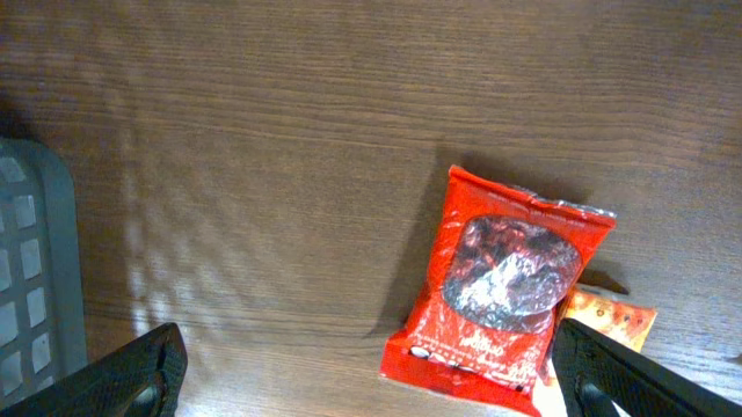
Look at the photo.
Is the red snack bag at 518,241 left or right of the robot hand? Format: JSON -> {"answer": "right"}
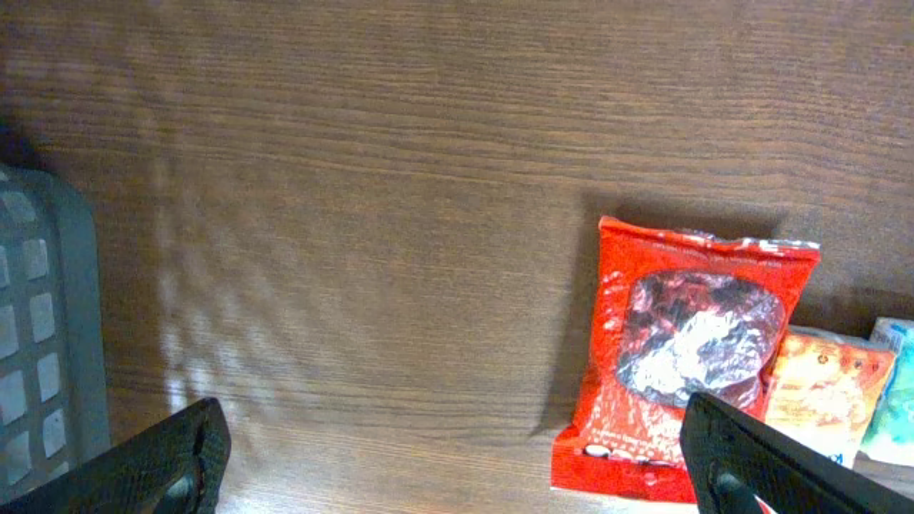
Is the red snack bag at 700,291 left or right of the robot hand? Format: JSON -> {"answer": "right"}
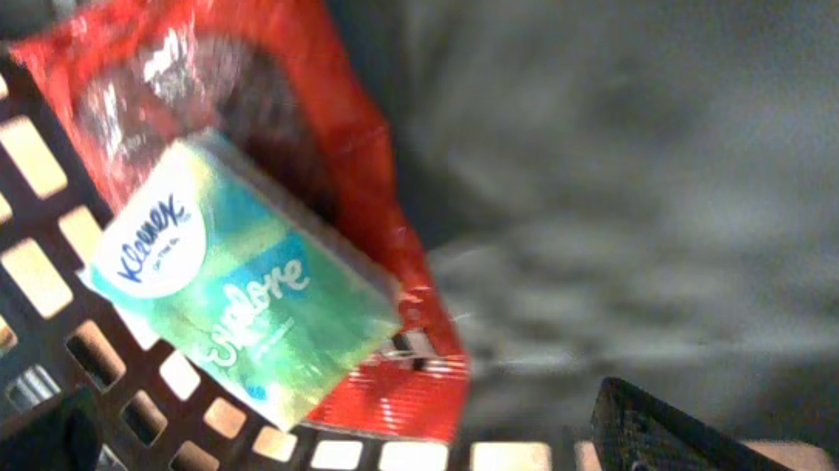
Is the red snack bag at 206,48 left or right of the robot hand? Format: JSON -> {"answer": "left"}
